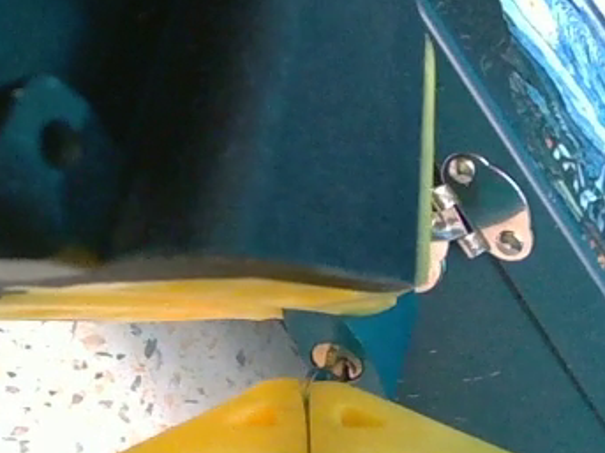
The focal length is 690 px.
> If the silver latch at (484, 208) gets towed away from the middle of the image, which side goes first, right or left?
Right
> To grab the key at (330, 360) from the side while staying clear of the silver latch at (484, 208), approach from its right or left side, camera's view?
Left
